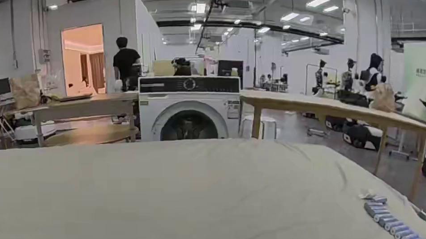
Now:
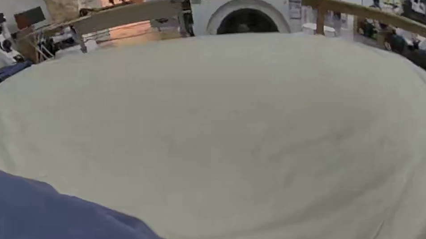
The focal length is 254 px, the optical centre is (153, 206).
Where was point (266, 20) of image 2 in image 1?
[207, 120]
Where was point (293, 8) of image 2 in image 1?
[232, 109]
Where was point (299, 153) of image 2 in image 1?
out of view
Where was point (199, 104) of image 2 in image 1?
[118, 236]
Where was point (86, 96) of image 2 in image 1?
[30, 212]
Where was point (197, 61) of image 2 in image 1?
[129, 179]
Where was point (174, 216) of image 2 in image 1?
out of view
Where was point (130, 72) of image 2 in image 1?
[70, 188]
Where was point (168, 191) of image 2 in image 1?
out of view
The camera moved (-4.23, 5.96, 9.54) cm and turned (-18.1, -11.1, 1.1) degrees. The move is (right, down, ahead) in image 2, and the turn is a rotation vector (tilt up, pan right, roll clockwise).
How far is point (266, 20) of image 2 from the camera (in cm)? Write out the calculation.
Same point in image 1: (207, 120)
Lens distortion: too large to triangulate
Depth by eye ≈ 100.9 cm
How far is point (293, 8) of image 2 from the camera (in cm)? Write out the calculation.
Same point in image 1: (232, 109)
Lens distortion: too large to triangulate
Depth by eye ≈ 89.8 cm
